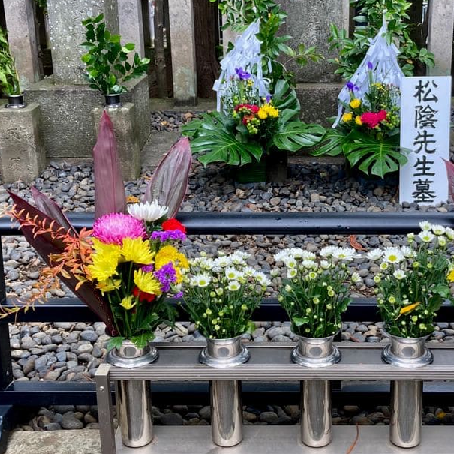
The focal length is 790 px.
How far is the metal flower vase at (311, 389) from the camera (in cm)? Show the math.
Edge pixels: (316, 338), (316, 447)
Physical size ≈ 26.9 cm
Apparent size = 447 − 338 = 109 px
Distance = focal length × physical size ÷ apparent size = 790 × 26.9 ÷ 109 = 195.0 cm
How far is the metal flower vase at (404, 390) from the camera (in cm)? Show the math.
Edge pixels: (407, 337), (407, 448)
Physical size ≈ 27.3 cm
Apparent size = 448 − 337 = 111 px
Distance = focal length × physical size ÷ apparent size = 790 × 27.3 ÷ 111 = 194.3 cm
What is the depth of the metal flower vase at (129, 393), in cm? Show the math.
Edge pixels: (133, 342), (126, 446)
Physical size ≈ 25.7 cm
Apparent size = √((133 − 126)² + (446 − 342)²) = 104 px
Distance = focal length × physical size ÷ apparent size = 790 × 25.7 ÷ 104 = 195.2 cm
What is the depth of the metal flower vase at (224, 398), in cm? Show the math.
Edge pixels: (222, 339), (232, 447)
Physical size ≈ 26.7 cm
Apparent size = √((232 − 222)² + (447 − 339)²) = 108 px
Distance = focal length × physical size ÷ apparent size = 790 × 26.7 ÷ 108 = 195.3 cm
